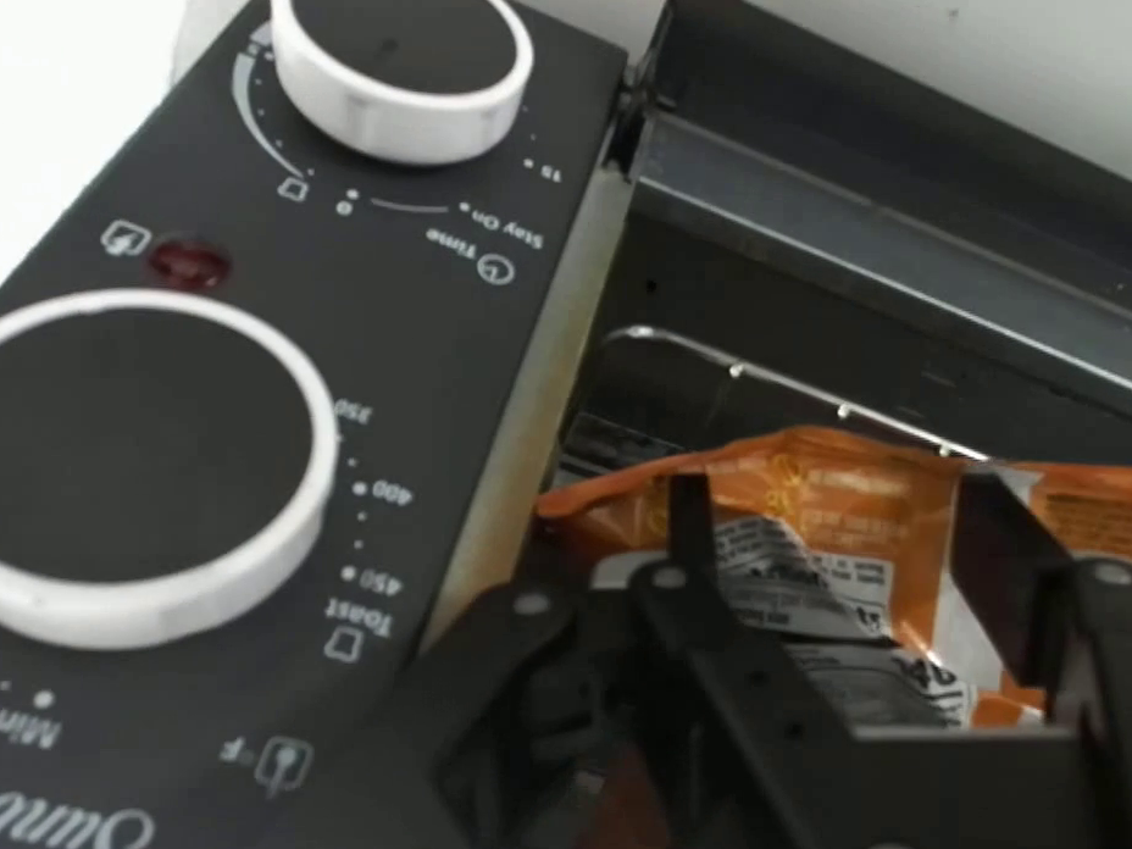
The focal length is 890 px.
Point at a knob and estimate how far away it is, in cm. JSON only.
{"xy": [115, 440], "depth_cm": 9.9}
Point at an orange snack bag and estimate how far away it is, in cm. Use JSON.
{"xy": [831, 498], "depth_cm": 16.9}
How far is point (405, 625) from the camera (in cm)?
11.8
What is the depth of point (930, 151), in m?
0.200
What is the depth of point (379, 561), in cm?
12.1
